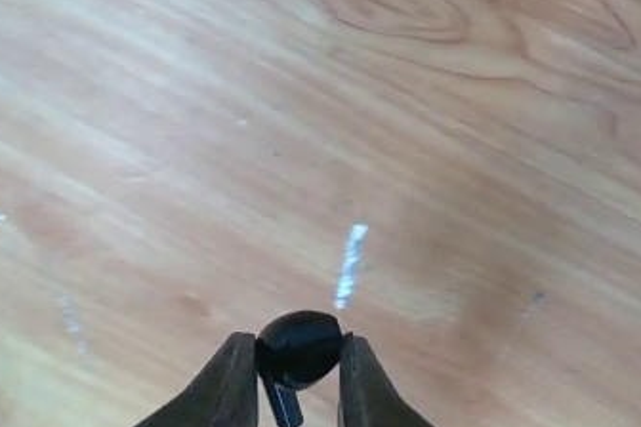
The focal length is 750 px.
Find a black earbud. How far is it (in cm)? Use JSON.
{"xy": [298, 344], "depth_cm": 14.1}
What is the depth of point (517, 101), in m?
0.18
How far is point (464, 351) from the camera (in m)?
0.21
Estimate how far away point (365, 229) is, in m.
0.20
